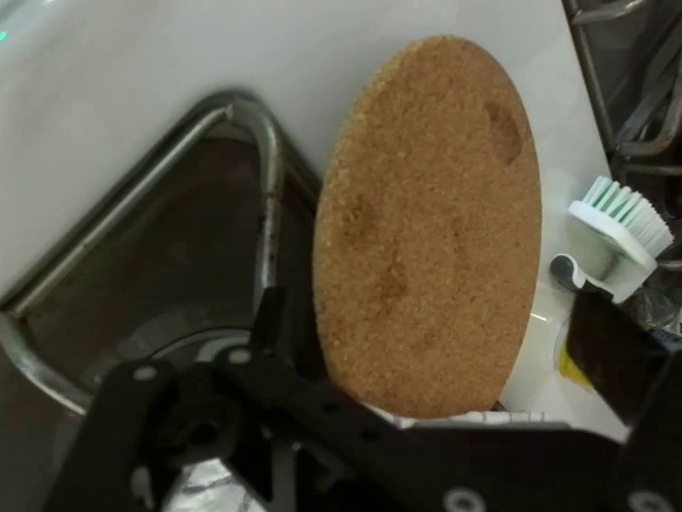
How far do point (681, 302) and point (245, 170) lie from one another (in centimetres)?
39.9

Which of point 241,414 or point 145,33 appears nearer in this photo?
point 241,414

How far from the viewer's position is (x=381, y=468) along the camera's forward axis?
75mm

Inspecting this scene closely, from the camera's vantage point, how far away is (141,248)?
185 millimetres

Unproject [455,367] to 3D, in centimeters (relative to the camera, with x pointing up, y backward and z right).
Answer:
(-5.0, -23.6, 5.1)

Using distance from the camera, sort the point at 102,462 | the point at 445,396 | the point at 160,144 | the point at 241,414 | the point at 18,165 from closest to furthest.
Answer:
1. the point at 102,462
2. the point at 241,414
3. the point at 18,165
4. the point at 160,144
5. the point at 445,396

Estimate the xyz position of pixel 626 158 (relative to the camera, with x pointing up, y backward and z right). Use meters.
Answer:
(0.065, -0.352, 0.190)

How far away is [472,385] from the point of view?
25.2cm

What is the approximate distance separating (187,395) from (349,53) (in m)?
0.152

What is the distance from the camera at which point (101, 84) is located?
15.8 centimetres

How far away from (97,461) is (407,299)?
135 mm

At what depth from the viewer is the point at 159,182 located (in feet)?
0.589

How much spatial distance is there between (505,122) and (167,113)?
0.512ft

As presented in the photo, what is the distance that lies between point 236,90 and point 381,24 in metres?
0.071

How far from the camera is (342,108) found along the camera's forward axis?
0.704 feet

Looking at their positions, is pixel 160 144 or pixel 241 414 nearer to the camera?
pixel 241 414

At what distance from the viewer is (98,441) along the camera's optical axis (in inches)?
3.46

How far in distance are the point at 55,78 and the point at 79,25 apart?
0.055ft

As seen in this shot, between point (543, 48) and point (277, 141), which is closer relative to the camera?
point (277, 141)

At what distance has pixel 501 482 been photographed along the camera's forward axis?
0.082 meters

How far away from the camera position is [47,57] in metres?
0.147

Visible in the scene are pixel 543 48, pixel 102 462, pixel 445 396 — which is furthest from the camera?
pixel 543 48

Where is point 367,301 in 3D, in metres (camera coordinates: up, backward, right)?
(-0.016, -0.181, 0.009)
